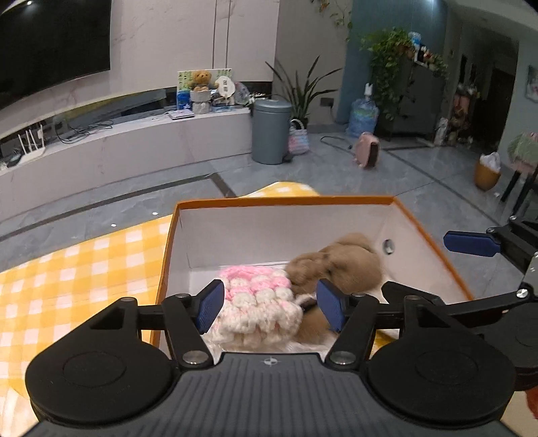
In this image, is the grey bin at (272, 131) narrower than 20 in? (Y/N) Y.
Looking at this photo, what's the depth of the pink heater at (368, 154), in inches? 63.3 in.
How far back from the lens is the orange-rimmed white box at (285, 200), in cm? 30.2 cm.
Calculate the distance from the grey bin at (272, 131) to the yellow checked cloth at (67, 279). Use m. 1.415 m.
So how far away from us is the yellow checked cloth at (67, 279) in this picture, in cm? 29.3 cm.
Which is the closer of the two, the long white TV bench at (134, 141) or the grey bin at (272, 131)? The long white TV bench.
